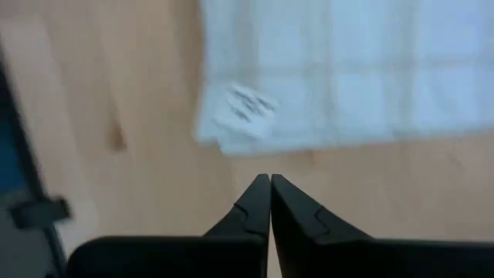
From this photo, how wide is the small tag near (245, 113)? Roughly is fine. Say it as you would aloud.

Forty-nine millimetres.

How far away from the viewer does the small tag near (245, 113) sit? Roughly is fine. Say it as you would aloud.

Two hundred twenty millimetres.

What's the distance from my viewpoint to the white cloth near (373, 68)? Roughly is fine. Say it as you would aloud.

Two hundred eight millimetres.

